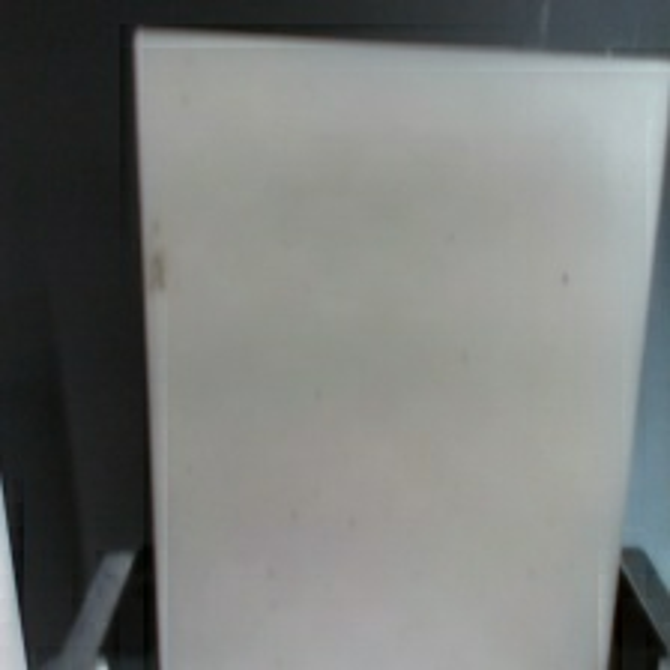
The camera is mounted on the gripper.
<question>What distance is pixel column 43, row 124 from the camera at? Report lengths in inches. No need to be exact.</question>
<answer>8</answer>
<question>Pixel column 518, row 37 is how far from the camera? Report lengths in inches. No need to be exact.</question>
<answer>8</answer>
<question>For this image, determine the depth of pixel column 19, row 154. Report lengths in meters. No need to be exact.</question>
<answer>0.21</answer>
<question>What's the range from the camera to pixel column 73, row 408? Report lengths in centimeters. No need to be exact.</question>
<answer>22</answer>
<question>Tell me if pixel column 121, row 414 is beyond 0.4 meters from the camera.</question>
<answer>No</answer>
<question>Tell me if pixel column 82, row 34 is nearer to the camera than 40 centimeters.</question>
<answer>Yes</answer>
